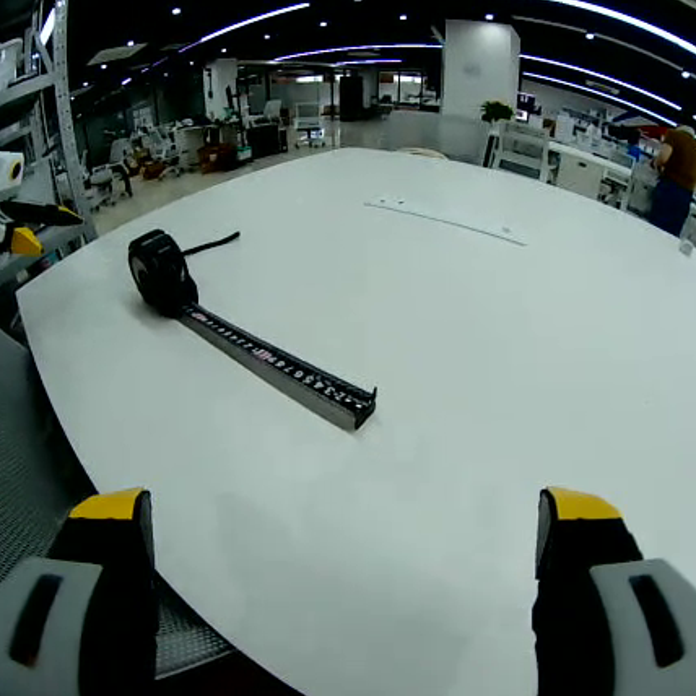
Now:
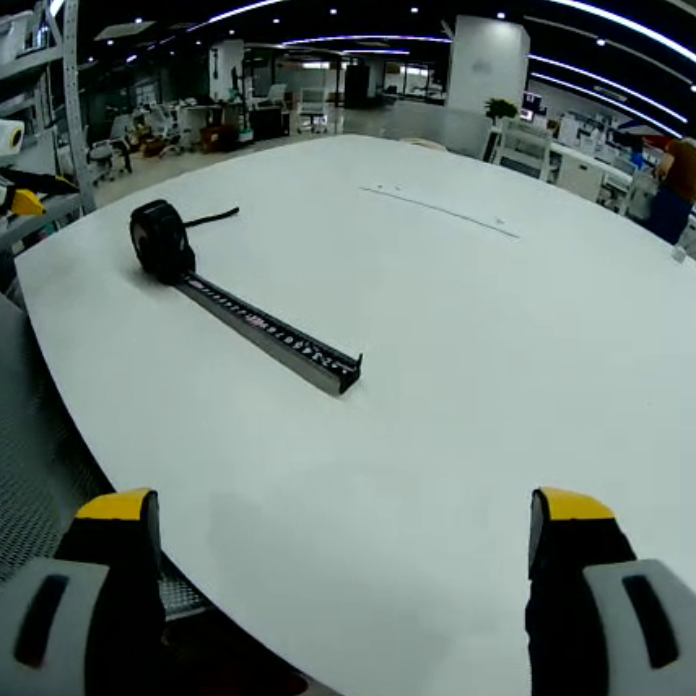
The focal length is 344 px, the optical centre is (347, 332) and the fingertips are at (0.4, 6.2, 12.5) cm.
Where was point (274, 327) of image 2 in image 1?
[282, 361]
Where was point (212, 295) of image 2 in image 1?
[216, 327]
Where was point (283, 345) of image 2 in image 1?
[293, 380]
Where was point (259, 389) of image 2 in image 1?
[270, 427]
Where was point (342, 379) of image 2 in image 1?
[357, 414]
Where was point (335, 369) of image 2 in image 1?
[349, 404]
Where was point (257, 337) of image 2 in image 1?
[266, 372]
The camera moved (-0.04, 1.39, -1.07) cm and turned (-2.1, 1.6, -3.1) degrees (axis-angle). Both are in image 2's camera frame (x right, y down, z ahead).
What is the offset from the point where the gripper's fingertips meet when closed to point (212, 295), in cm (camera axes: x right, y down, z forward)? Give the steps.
In image 1: (216, 327)
Lens distortion: too large to triangulate
Estimated depth ≈ 31.9 cm
Right of the camera ≈ -13.3 cm
Down from the camera ≈ -3.7 cm
Offset = (right, down, depth) - fingertips = (-13.3, -3.7, 31.9) - (0.4, 6.2, 12.5) = (-13.7, -9.9, 19.4) cm
Between the fingers? no
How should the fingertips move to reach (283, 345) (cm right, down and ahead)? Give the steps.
In image 1: (293, 380)
Lens distortion: small
With the camera's turn undone = (293, 380) rotated by (2.1, -1.6, 3.1) degrees = (281, 364)
Parallax in y = 364 - 345 = 19 px
Pixels from centre = 364 - 332 = 32 px
Depth = (focal length * move down - pixels from centre * move ahead) / parallax = (344 * 1.39 - 32 * (-1.07)) / 19 = (478.16 - (-34.24)) / 19 = 512.4 / 19 = 27.0 cm
Right of the camera = (x - centre x) * depth / focal length = (283 - 347) * 27.0 / 344 = -5.0 cm
Down from the camera = (y - centre y) * depth / focal length = (345 - 332) * 27.0 / 344 = 1.0 cm
Offset = (right, down, depth) - fingertips = (-5.0, 1.0, 27.0) - (0.4, 6.2, 12.5) = (-5.4, -5.2, 14.5) cm
Between the fingers? no
